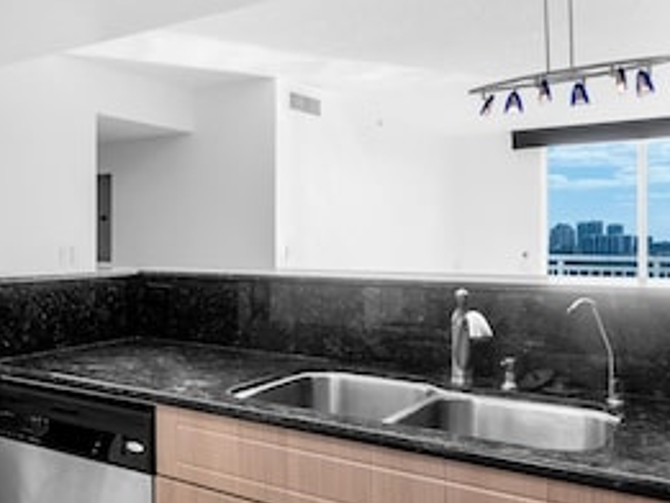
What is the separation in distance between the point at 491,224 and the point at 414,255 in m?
1.24

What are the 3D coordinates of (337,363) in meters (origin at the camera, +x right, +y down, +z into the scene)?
(-0.01, 0.33, 2.24)

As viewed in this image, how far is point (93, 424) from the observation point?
182 cm

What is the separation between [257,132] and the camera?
17.9 feet

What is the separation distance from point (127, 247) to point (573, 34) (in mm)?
3639

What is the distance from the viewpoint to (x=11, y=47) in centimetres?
324

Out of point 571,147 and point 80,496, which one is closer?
point 80,496

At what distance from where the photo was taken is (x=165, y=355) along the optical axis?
7.39 feet

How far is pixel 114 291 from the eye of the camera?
97.5 inches

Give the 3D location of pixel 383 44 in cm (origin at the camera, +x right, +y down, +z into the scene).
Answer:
(27, -129, 469)

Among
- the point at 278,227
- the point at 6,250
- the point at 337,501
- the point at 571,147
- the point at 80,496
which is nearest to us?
the point at 337,501

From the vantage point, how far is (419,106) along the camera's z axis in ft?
22.3

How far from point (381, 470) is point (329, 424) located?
5.2 inches

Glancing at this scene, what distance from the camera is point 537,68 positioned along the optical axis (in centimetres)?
553

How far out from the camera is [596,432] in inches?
69.9

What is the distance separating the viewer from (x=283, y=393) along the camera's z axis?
2011mm

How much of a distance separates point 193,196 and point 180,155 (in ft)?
1.17

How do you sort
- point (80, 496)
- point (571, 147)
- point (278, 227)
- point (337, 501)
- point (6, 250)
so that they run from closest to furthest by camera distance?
point (337, 501), point (80, 496), point (6, 250), point (278, 227), point (571, 147)

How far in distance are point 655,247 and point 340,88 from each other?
3954 mm

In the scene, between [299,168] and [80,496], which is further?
[299,168]

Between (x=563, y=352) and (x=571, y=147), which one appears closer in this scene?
(x=563, y=352)

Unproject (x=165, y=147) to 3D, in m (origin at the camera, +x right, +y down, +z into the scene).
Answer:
(-1.40, -0.85, 5.82)

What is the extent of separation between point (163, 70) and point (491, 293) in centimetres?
368
